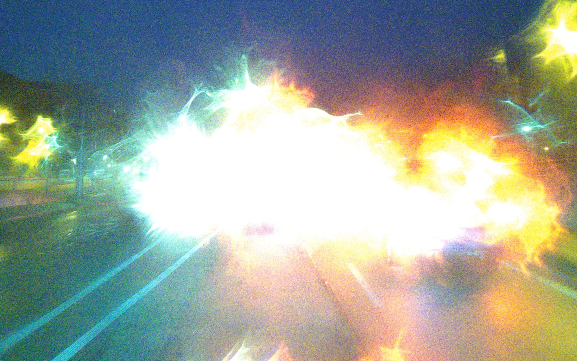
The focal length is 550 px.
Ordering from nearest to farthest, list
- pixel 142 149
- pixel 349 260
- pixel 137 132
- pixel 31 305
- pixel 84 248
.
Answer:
pixel 31 305, pixel 349 260, pixel 84 248, pixel 142 149, pixel 137 132

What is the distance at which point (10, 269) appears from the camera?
28.1ft

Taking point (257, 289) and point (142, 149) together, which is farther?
point (142, 149)

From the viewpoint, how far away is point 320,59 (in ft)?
199

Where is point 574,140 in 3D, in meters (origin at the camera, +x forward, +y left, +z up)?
(14.69, -7.65, 1.01)

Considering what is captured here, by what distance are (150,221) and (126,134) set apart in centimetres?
2792

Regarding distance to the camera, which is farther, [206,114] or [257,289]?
[206,114]

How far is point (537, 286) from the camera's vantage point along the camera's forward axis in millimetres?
7845

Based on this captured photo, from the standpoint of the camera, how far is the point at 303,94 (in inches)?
2421

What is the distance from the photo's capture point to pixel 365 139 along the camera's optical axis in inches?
2420

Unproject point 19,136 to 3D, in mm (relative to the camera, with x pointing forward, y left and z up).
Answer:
(57606, 27988, 4432)

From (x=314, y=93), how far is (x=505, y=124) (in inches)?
2131

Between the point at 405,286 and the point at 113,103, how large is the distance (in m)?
40.9

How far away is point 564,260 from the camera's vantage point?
28.7 feet

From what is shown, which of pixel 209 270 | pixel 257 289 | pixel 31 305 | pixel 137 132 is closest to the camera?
pixel 31 305

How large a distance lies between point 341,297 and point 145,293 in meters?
2.43

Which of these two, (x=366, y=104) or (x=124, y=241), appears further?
(x=366, y=104)

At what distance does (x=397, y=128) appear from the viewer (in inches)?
2341

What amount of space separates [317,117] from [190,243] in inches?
2003

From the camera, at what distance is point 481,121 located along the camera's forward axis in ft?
26.5

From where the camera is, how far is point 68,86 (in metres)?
34.7

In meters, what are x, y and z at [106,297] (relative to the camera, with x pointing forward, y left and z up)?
(6.83, 2.23, -1.36)

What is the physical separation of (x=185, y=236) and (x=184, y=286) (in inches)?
218
